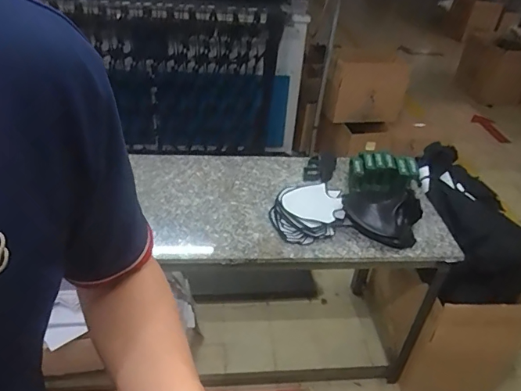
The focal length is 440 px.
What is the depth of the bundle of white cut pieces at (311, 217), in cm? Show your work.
Edges: (268, 214), (345, 214)
True size ≈ 23.7 cm
Size in the image = 345 - 268 = 77 px
Distance = focal length · true size / size in the image = 440 · 23.7 / 77 = 135.4 cm
